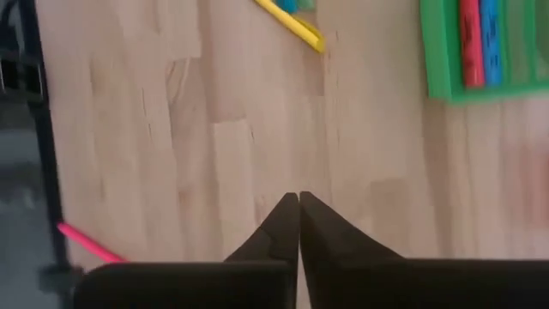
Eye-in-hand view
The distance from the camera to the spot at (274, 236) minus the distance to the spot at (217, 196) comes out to -269 mm.
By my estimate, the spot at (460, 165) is 323 mm from the camera.
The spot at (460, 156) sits 322 mm from the camera.
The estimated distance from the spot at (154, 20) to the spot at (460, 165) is 400 mm.
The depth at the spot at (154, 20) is 328 mm.
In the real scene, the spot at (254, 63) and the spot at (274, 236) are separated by 289 mm, point to point.
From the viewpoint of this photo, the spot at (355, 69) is 321 mm away.
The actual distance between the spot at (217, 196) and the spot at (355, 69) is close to 221 mm.
